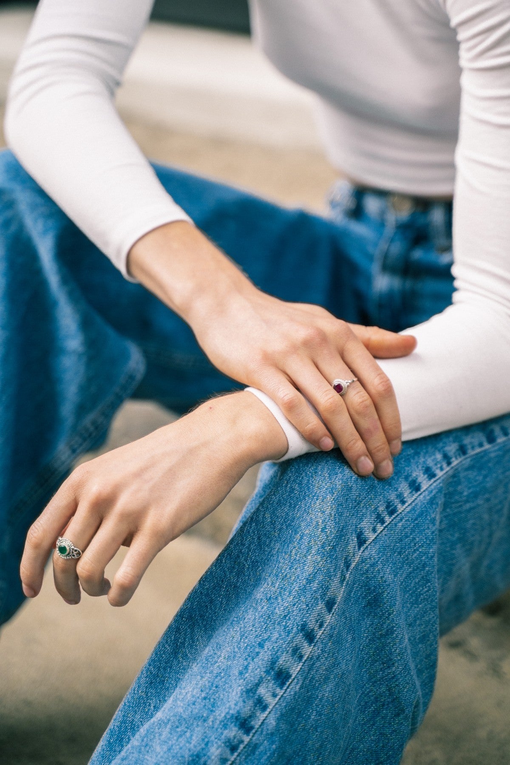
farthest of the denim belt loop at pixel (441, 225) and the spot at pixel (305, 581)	the denim belt loop at pixel (441, 225)
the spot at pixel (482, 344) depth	850 mm
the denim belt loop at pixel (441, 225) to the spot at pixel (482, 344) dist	254 mm
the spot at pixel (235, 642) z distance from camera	722 mm
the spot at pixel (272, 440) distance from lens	774 mm
